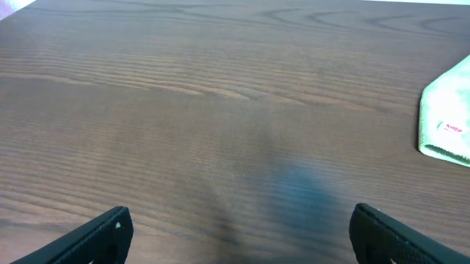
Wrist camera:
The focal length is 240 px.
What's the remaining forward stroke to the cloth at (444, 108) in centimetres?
19.9 centimeters
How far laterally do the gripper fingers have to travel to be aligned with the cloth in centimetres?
right by 25.2 centimeters
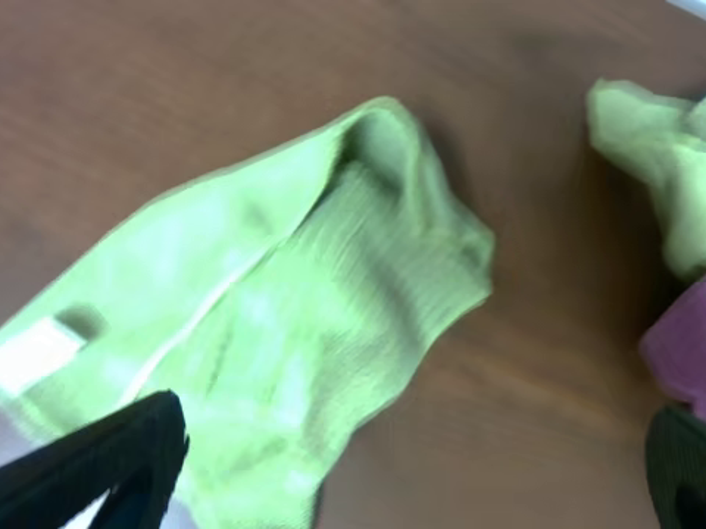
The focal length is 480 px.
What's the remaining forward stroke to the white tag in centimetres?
13.1 centimeters
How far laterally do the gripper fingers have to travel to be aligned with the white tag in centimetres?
left by 19.2 centimeters
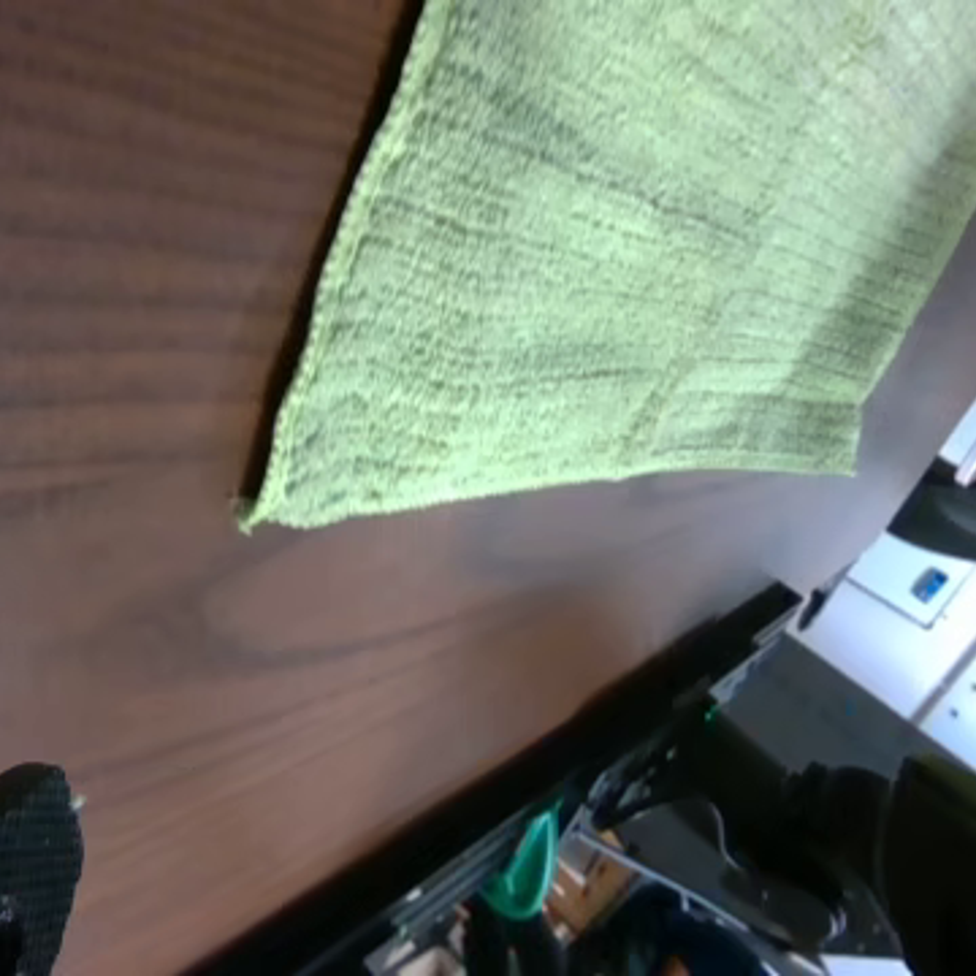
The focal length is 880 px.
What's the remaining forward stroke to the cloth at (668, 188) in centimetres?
14.6 centimeters
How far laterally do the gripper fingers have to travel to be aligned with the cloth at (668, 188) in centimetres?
right by 4.9 centimeters
